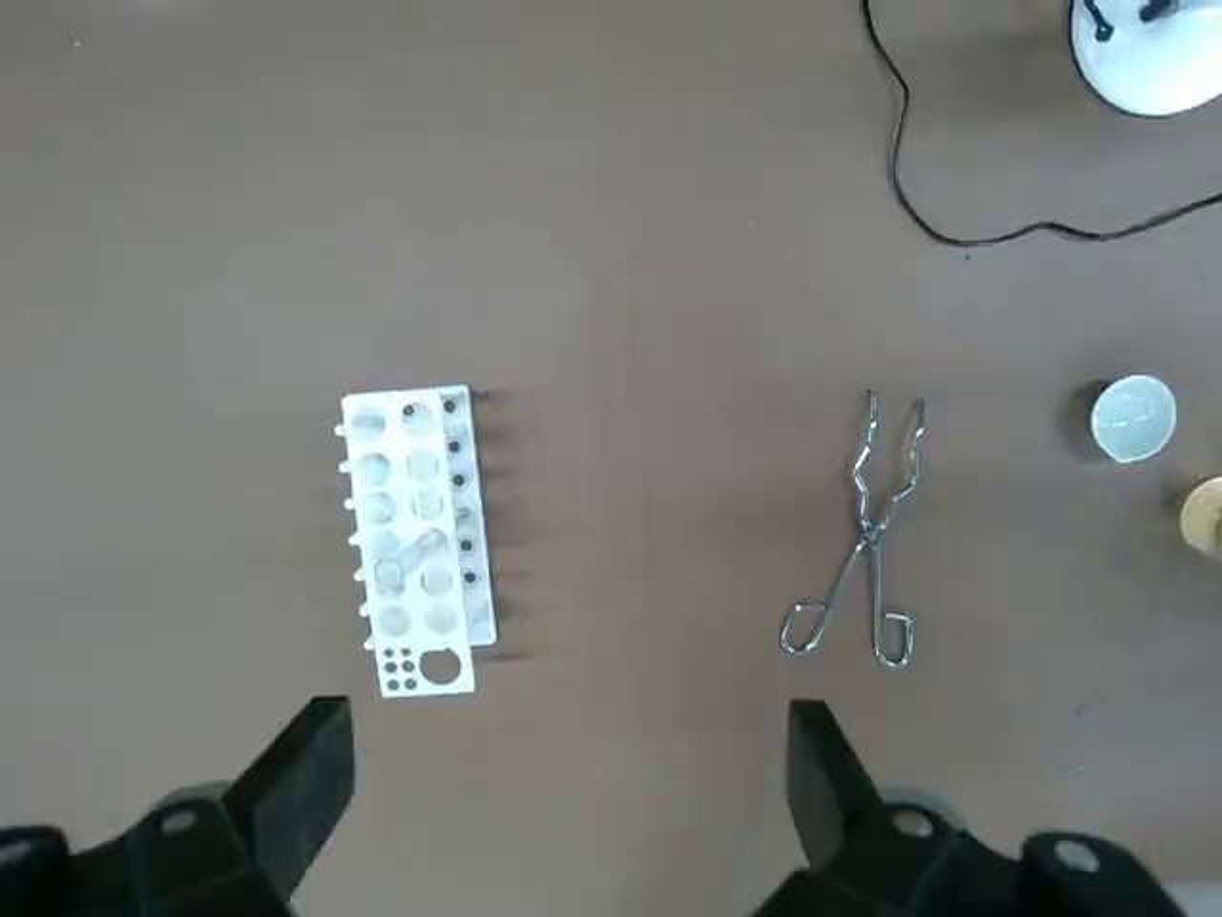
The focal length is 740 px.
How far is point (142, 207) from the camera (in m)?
0.59
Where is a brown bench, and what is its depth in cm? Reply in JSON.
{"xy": [631, 228], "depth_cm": 58.2}
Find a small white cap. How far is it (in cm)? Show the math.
Location: (1133, 419)
Edges: (1091, 419), (1177, 419)
Apparent size = 1177 - 1091 = 86 px
Actual size ≈ 6.8 cm
Distance = focal length · actual size / apparent size = 740 · 6.8 / 86 = 58.5 cm
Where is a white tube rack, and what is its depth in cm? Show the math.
Location: (411, 543)
Edges: (402, 390), (436, 694)
Apparent size = √((436 - 402)² + (694 - 390)²) = 306 px
Actual size ≈ 22.3 cm
Distance = focal length · actual size / apparent size = 740 · 22.3 / 306 = 53.9 cm
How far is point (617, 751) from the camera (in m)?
0.65
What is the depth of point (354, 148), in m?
0.58
